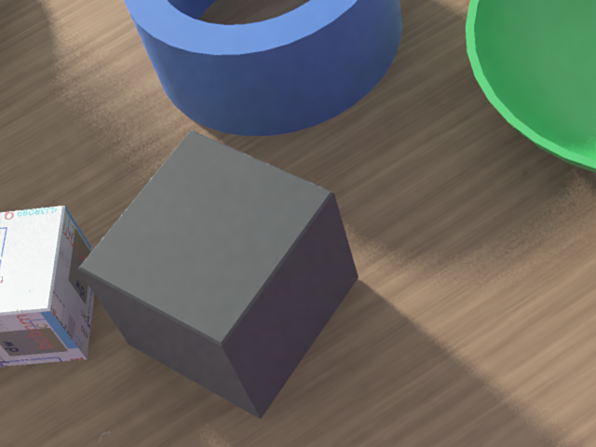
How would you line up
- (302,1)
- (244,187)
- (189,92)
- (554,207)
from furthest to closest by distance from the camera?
(302,1), (189,92), (554,207), (244,187)

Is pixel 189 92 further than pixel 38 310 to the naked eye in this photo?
Yes

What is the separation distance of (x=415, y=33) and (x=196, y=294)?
0.559 ft

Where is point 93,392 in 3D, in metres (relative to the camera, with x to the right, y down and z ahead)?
(-0.071, 0.059, 0.401)

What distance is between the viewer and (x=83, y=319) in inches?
16.08

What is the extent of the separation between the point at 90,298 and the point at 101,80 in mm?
109

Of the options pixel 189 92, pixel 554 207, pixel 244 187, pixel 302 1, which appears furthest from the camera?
pixel 302 1

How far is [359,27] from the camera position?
42.4cm

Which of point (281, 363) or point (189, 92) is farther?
point (189, 92)

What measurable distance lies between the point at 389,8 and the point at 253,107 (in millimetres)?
65

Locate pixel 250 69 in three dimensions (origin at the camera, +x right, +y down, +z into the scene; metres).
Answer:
(-0.017, -0.056, 0.417)

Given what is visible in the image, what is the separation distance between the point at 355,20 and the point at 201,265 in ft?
0.391

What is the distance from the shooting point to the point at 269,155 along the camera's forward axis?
444mm

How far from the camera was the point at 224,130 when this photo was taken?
453mm

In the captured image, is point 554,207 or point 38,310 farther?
point 554,207

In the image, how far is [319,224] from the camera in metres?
0.362

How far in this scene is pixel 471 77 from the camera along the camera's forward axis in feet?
1.462

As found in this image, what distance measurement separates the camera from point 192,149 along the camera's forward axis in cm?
38.2

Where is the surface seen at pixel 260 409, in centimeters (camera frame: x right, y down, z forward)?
(-1.2, 6.1, 37.8)

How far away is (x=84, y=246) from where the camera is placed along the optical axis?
41.7 cm

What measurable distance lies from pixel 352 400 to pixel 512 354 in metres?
0.055

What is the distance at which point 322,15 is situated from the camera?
1.354 feet

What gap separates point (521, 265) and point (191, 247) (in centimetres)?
11.7
